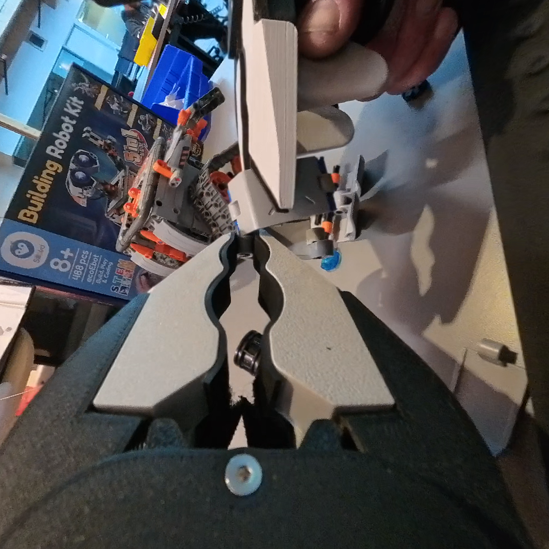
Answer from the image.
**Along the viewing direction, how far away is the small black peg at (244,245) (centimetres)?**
Close to 13.1 cm.

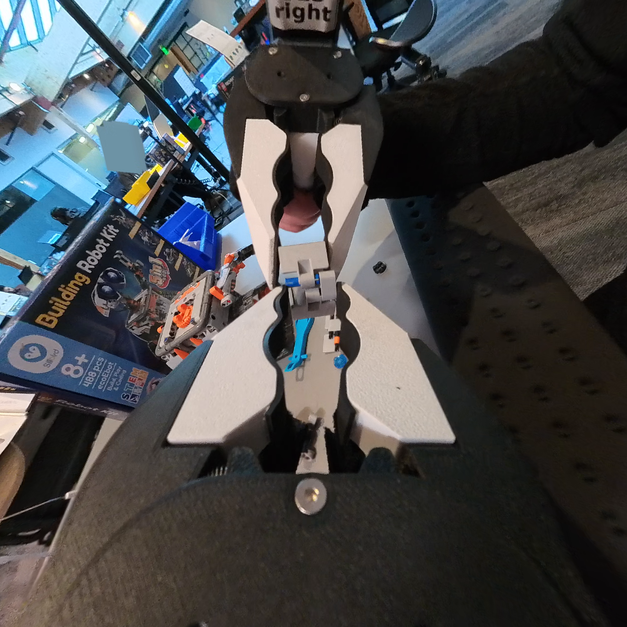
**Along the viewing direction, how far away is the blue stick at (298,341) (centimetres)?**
Close to 33.4 cm.

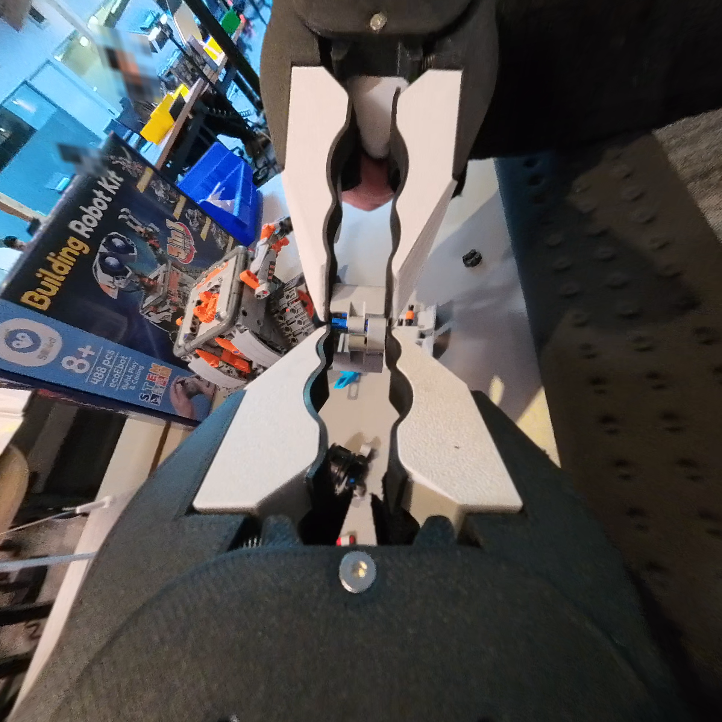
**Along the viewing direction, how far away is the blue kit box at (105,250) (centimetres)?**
Close to 34.6 cm.

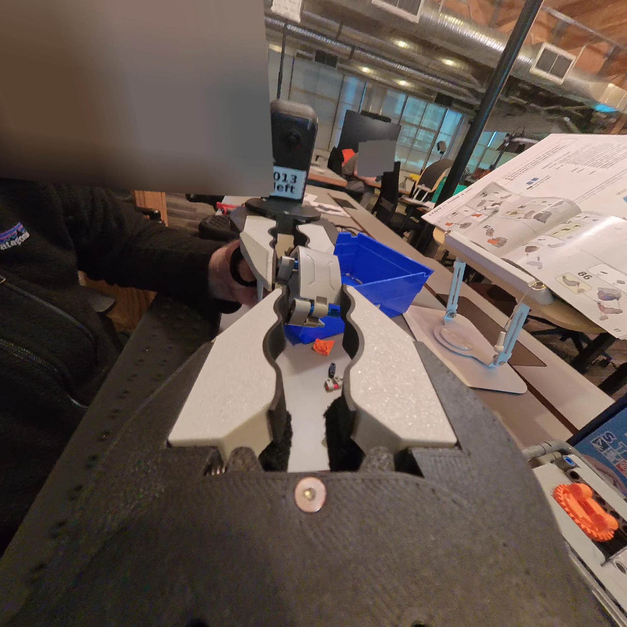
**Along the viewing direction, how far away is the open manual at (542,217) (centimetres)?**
Close to 38.5 cm.

